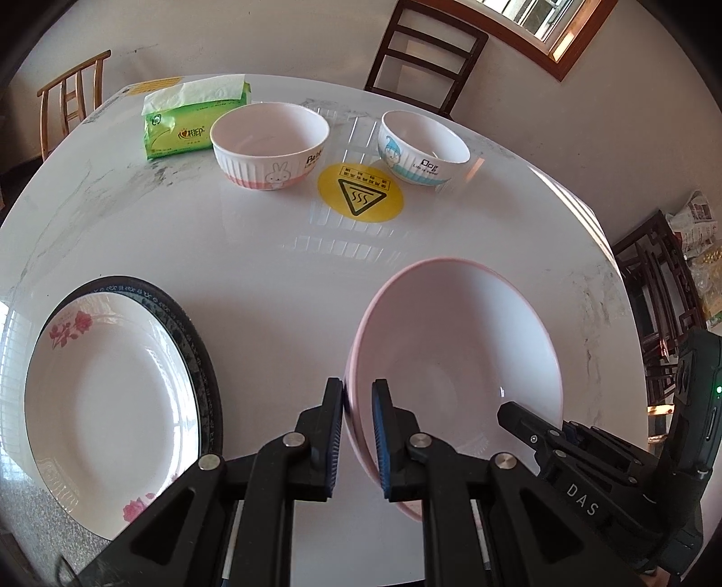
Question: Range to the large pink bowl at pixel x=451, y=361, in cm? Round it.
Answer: Around 18 cm

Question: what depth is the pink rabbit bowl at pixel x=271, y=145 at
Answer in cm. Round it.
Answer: Around 26 cm

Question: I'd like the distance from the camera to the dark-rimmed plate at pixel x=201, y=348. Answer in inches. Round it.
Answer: Around 6 in

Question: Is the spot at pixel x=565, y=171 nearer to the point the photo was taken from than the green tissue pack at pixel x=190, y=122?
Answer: No

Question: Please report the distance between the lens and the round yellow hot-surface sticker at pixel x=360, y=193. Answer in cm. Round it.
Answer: Around 28 cm

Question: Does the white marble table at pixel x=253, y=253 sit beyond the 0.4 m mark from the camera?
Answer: No

